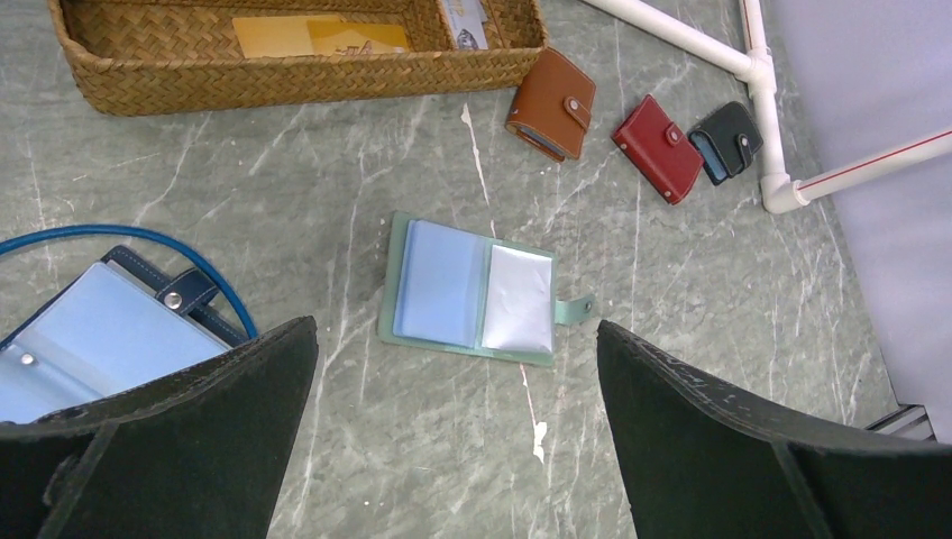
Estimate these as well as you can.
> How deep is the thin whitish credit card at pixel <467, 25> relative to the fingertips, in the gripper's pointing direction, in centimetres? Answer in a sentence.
Looking down the gripper's axis, the fingertips are behind the thin whitish credit card at pixel <467, 25> by 40.0cm.
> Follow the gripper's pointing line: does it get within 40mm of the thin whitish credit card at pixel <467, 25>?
No
